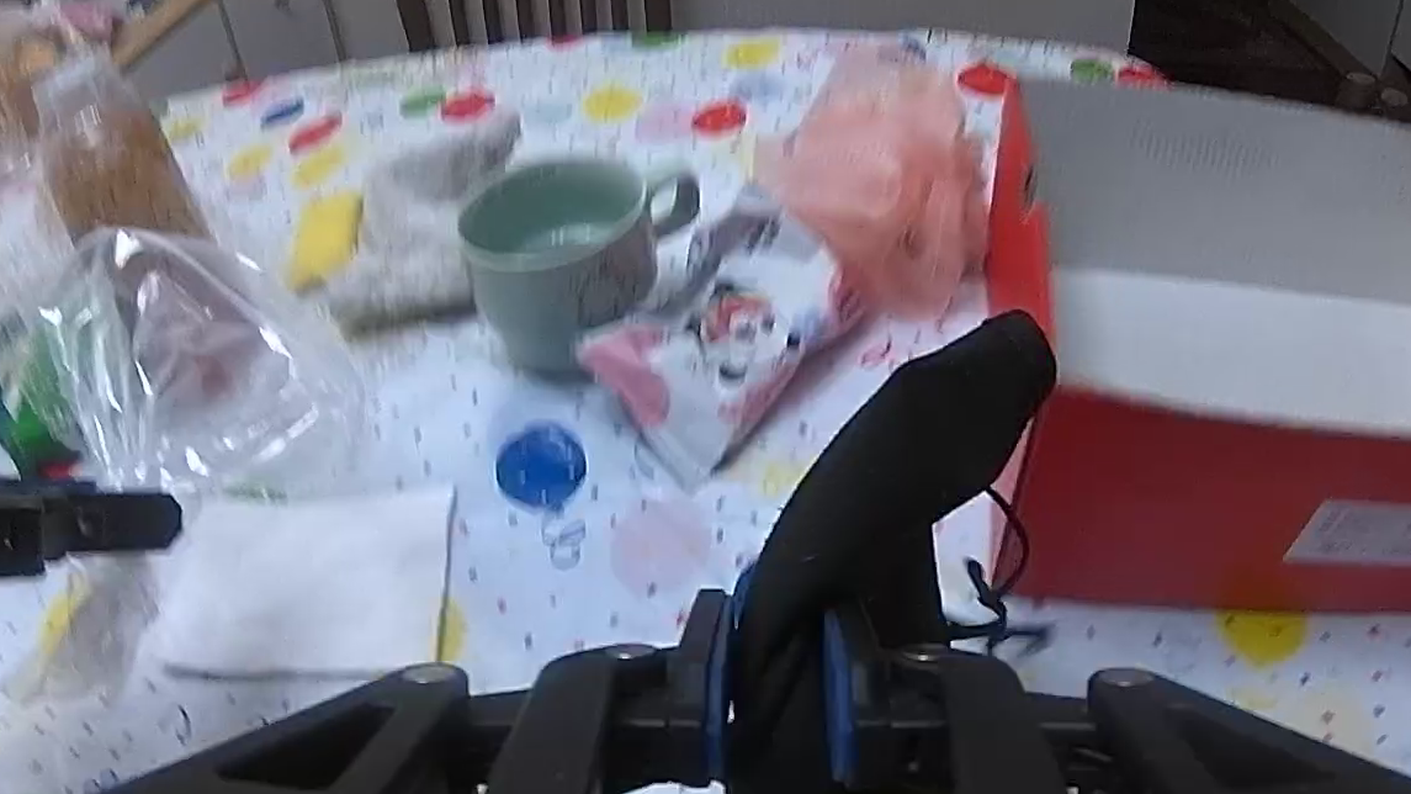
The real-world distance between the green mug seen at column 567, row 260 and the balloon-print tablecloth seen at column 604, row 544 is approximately 4.3 inches.
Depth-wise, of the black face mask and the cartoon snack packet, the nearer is the black face mask.
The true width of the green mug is 3.6 inches.
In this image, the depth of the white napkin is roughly 12.6 inches.
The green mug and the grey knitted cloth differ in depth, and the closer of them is the green mug.
